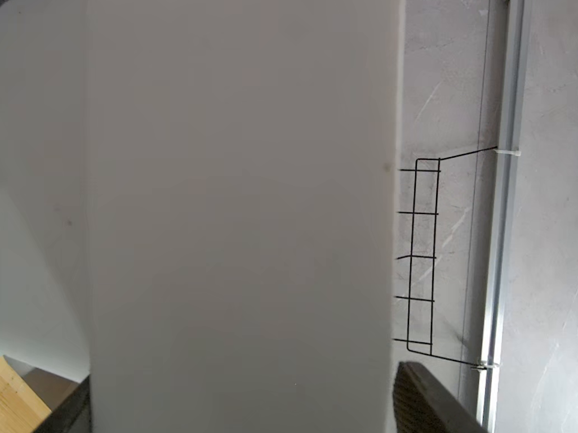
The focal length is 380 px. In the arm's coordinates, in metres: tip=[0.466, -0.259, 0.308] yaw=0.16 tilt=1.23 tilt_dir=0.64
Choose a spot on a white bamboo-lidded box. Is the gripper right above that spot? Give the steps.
White bamboo-lidded box: pixel (247, 202)
Where the gripper would land: (8, 330)
Error right in the image ≈ -0.022 m (measured in the arm's xy plane; from this camera angle, the point appears right of the landing spot)
Error up in the image ≈ 0.046 m
Image right, in the arm's axes = (cos(yaw), sin(yaw)) = (cos(0.16), sin(0.16)) = (0.987, 0.159)
Image up, in the arm's axes = (-sin(yaw), cos(yaw)) = (-0.159, 0.987)
Move = error right × image right + error up × image up = -0.022 × (0.987, 0.159) + 0.046 × (-0.159, 0.987) = (-0.029, 0.042) m
Goal = tip + move = (0.466, -0.259) + (-0.029, 0.042) = (0.437, -0.217) m
Distance to move = √((-0.029)² + 0.042²) = 0.051 m
Lined up (within 0.02 m)? 0.051 ≥ 0.02, so no
